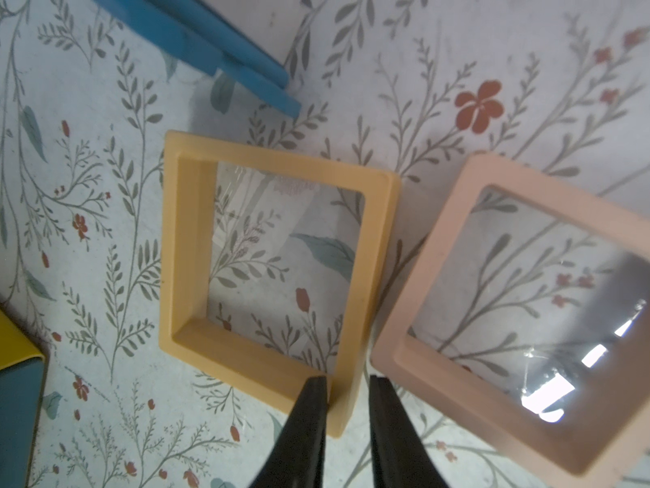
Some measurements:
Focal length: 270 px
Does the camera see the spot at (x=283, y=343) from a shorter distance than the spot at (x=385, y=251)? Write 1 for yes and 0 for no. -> 0
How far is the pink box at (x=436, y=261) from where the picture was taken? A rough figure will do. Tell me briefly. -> The distance between the lens and the pink box at (x=436, y=261) is 0.08m.
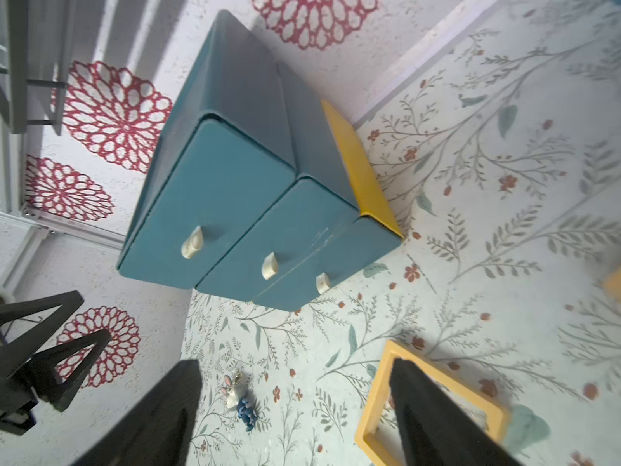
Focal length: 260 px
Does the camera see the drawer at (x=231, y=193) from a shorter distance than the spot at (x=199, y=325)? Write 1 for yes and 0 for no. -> 1
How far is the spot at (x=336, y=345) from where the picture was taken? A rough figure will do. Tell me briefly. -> The distance between the lens and the spot at (x=336, y=345) is 0.31m.
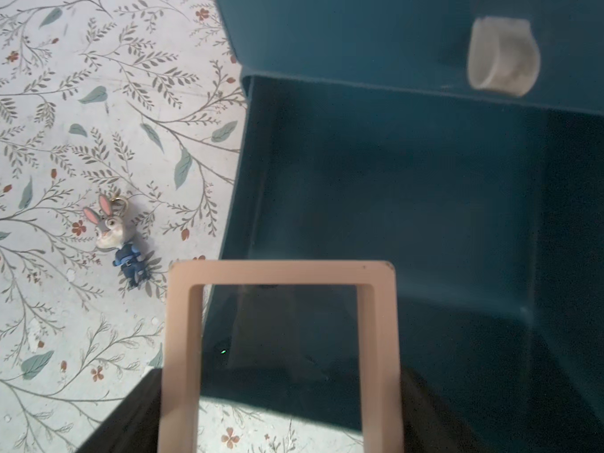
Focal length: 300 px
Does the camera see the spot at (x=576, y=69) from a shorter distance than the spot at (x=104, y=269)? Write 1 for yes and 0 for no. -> 1
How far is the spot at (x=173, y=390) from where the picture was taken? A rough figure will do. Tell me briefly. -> The distance between the lens and the spot at (x=173, y=390) is 0.08m.
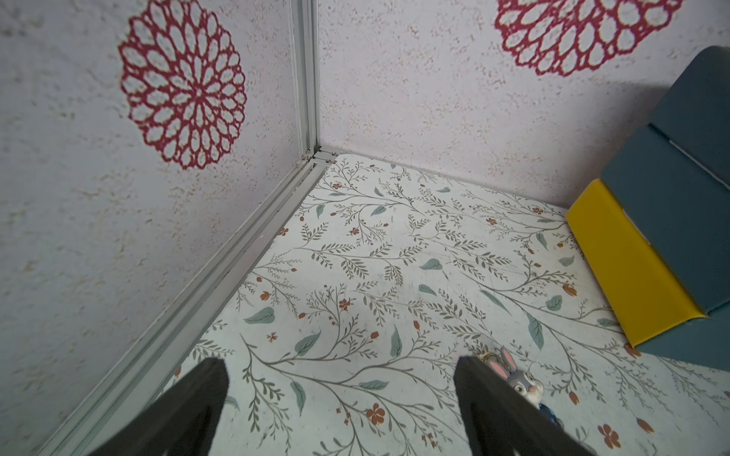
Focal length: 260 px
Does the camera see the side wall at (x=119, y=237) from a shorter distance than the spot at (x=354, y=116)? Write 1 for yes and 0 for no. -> 1
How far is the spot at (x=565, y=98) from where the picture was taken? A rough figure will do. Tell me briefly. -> The distance between the lens and the spot at (x=565, y=98) is 0.38m.
